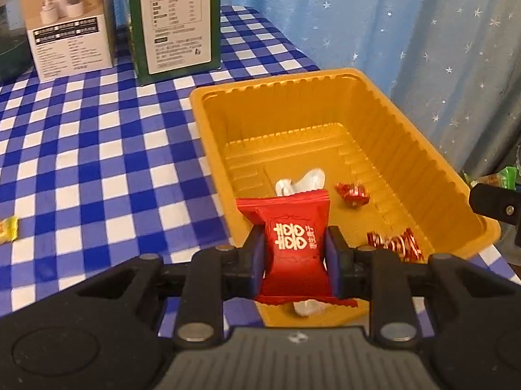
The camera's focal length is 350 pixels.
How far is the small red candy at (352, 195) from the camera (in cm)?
35.0
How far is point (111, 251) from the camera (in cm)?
27.0
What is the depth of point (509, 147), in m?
1.149
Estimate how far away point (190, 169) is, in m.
0.356
